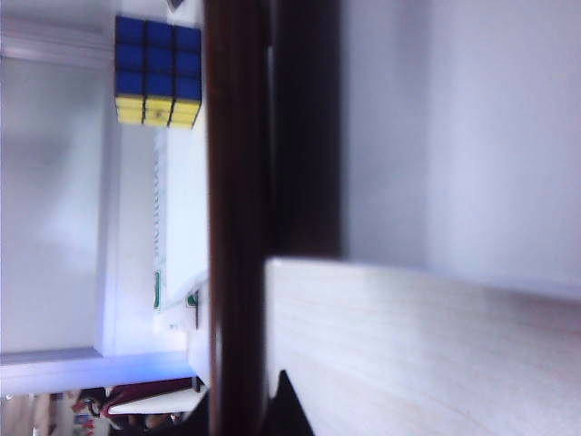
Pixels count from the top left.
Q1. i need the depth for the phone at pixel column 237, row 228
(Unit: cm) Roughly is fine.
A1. 7 centimetres

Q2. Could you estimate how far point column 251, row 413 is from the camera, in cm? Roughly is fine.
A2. 7 centimetres

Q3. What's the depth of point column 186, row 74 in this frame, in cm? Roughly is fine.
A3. 29 centimetres

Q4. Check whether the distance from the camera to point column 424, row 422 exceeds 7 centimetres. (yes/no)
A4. yes

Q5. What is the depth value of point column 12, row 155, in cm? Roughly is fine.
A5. 74 centimetres

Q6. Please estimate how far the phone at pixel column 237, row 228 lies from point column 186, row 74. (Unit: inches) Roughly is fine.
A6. 10 inches

